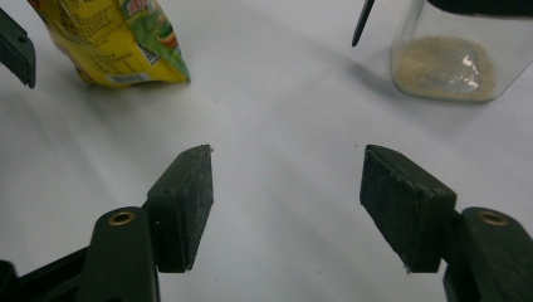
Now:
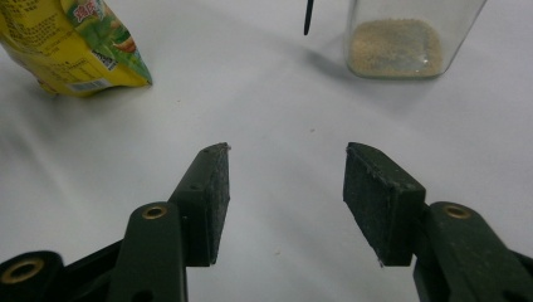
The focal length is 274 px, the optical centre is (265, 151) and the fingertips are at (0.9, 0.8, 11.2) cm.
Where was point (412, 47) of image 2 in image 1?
[464, 68]
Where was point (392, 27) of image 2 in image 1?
[443, 45]
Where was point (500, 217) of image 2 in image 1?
out of view
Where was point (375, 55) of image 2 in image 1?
[423, 74]
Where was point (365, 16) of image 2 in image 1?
[415, 33]
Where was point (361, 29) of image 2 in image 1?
[411, 45]
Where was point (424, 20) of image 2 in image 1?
[476, 42]
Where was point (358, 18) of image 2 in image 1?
[410, 34]
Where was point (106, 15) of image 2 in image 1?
[155, 10]
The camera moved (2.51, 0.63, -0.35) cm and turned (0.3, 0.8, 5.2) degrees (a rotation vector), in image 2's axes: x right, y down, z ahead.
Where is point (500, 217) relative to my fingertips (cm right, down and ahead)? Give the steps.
Same point in image 1: out of view, so can't triangulate
Estimated depth ≈ 13.8 cm
Right of the camera ≈ 12.0 cm
Down from the camera ≈ 3.3 cm
Offset = (right, down, depth) - fingertips = (12.0, 3.3, 13.8) - (0.9, 0.8, 11.2) = (11.1, 2.5, 2.6) cm
Between the fingers? no
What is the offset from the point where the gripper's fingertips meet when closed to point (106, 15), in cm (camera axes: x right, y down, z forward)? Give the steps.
Same point in image 1: (155, 10)
Lens distortion: small
Without the rotation = (155, 10) rotated by (-0.3, -0.8, -5.2) degrees = (138, 22)
Parallax in x = 138 - 106 = 32 px
Pixels from centre = 138 - 265 = -127 px
Depth = (focal length · move right - pixels from centre · move ahead) / parallax = (274 · 2.51 - (-127) · (-0.35)) / 32 = (687.74 - 44.45) / 32 = 643.29 / 32 = 20.1 cm
Right of the camera ≈ -11.8 cm
Down from the camera ≈ -10.1 cm
Offset = (right, down, depth) - fingertips = (-11.8, -10.1, 20.1) - (0.9, 0.8, 11.2) = (-12.7, -10.9, 8.9) cm
Between the fingers? no
